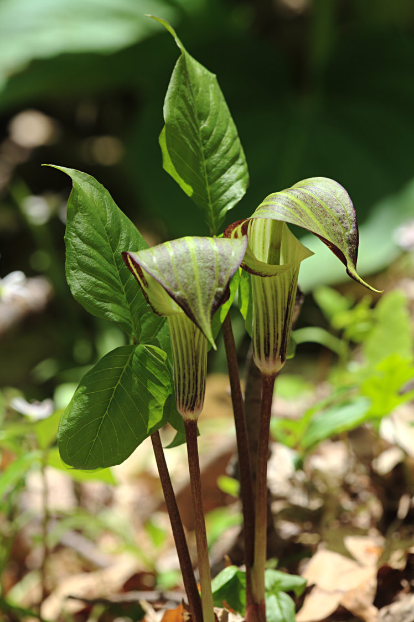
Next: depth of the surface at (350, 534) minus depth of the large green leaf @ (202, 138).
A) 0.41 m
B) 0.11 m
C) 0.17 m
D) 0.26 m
C)
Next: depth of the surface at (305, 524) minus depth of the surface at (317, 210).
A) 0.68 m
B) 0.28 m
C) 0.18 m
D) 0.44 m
B)
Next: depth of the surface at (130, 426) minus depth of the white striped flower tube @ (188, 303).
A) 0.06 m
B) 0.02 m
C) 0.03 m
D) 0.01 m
A)
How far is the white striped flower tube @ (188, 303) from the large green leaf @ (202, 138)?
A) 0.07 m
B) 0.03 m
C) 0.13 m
C)
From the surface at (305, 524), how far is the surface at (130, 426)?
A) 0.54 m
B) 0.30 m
B)
